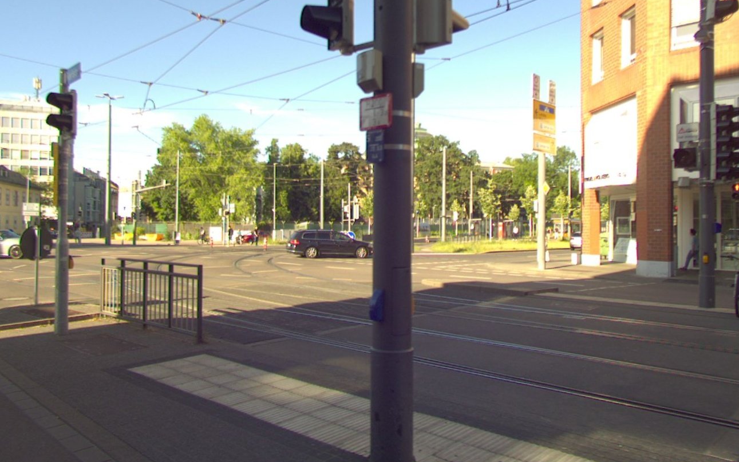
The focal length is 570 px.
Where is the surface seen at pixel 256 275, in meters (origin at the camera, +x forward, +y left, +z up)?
(18.65, 3.68, -1.40)

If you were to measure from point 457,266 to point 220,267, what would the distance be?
10610 millimetres

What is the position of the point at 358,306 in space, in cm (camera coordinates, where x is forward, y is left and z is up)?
(1124, 23, -143)

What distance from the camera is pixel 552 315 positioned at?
10047mm

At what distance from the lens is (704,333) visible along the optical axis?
846cm

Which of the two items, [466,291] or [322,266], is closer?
[466,291]

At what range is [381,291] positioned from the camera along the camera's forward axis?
44.9ft

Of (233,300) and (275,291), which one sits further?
(275,291)

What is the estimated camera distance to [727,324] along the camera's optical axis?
29.4ft

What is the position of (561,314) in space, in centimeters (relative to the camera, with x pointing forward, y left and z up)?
(1011, -338, -142)

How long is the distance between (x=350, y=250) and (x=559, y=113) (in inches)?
491

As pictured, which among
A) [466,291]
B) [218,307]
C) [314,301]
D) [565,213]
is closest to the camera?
[218,307]

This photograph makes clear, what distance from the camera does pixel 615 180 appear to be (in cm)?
2165

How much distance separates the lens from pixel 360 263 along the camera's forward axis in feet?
86.8

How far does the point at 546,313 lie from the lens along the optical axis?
33.9 ft

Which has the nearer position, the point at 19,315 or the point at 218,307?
the point at 19,315

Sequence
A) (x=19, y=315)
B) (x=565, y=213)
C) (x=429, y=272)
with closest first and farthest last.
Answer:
(x=19, y=315), (x=429, y=272), (x=565, y=213)

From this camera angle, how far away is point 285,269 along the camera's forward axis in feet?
70.5

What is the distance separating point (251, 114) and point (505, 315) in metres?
17.4

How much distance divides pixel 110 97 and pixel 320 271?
45.0m

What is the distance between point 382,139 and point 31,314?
8.09 m

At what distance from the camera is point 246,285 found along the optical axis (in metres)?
14.8

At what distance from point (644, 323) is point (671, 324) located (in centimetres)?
39
